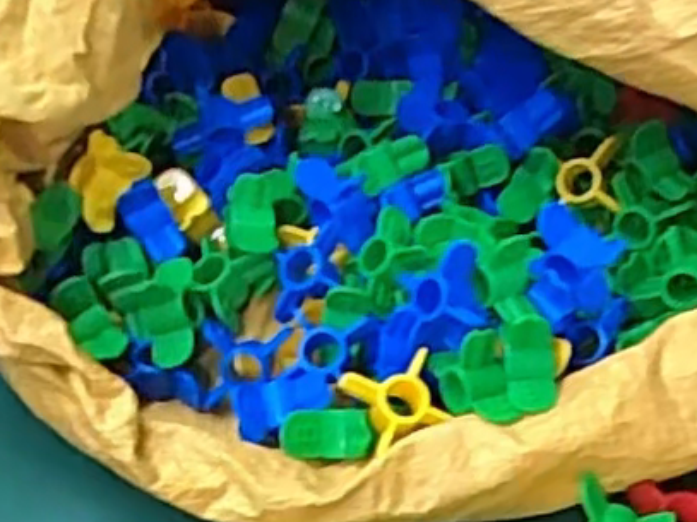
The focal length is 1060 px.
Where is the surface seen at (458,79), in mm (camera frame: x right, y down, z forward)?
(61, -101, 591)

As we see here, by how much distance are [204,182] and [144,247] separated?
5.2cm

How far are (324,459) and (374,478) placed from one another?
0.042 meters

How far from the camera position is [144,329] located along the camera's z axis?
0.532 m

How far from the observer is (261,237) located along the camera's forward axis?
53.3 cm

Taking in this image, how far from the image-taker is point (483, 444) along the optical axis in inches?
17.44

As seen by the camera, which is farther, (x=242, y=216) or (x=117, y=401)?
(x=242, y=216)

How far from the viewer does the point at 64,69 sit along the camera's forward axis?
47.5cm

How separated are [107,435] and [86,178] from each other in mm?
150

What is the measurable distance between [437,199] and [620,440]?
6.76 inches

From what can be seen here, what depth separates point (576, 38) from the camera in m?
0.460

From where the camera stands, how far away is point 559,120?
542mm

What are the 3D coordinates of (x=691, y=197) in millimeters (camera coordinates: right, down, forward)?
(172, -32, 518)

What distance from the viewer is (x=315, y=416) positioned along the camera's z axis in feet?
1.556

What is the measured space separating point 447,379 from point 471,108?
174 millimetres

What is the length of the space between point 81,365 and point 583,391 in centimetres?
21.0

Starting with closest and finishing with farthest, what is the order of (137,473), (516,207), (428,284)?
(137,473) < (428,284) < (516,207)

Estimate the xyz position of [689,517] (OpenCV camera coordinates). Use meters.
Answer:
(0.149, 0.113, 0.449)

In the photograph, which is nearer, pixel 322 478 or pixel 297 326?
pixel 322 478

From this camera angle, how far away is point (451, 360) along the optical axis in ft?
1.559

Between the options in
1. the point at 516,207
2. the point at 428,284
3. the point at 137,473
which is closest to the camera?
the point at 137,473

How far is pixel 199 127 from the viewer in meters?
0.568

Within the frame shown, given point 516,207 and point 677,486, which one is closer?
point 677,486
